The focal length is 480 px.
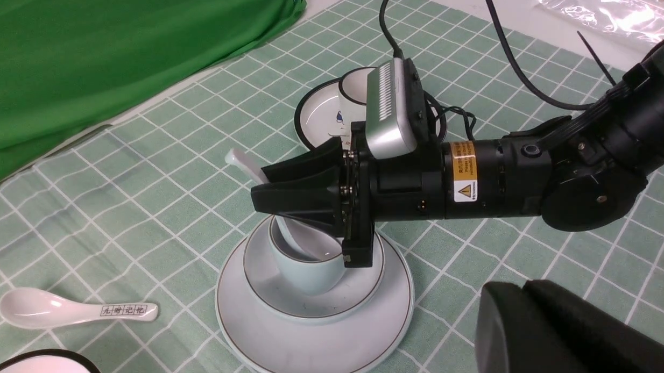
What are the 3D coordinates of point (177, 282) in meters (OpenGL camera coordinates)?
(-0.150, -0.093, -0.469)

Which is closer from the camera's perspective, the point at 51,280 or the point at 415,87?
the point at 415,87

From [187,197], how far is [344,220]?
0.894 feet

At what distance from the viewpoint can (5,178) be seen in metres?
0.563

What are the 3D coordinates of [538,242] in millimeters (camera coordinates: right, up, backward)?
(215, -59, -510)

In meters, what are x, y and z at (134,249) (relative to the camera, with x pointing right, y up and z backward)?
(-0.201, -0.064, -0.494)

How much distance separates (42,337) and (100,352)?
0.189 feet

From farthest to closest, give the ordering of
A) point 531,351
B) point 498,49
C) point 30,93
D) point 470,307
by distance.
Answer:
point 498,49, point 30,93, point 470,307, point 531,351

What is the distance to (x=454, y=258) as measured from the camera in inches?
19.54

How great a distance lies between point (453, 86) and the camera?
70.5 centimetres

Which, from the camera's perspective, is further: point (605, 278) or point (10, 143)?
point (10, 143)

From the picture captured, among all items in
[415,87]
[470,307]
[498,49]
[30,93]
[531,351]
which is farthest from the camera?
[498,49]

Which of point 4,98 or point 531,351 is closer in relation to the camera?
point 531,351

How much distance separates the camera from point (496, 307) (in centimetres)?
10.3

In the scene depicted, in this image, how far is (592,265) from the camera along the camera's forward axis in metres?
0.491

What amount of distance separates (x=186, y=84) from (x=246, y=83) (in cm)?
8.4

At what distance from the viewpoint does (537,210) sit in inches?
13.33

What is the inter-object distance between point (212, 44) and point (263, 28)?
94mm

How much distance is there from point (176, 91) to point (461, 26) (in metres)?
0.477

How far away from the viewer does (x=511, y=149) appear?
0.328 m

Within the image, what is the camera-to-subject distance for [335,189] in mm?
332

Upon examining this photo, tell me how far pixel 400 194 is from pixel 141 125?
0.431m

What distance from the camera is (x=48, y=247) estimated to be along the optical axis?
0.497 m
